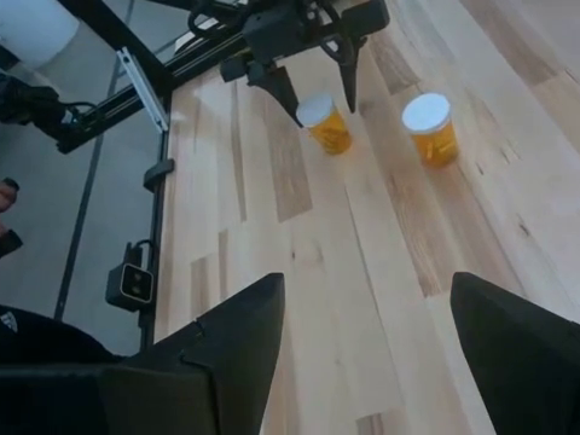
### Robot gripper fingers open to 3 centimetres: is the white cap located at <428, 110> too wide to fit between them?
yep

### Would the white cap located at <428, 110> have to shift to the right or to the left to be centred horizontally in the shot?
left

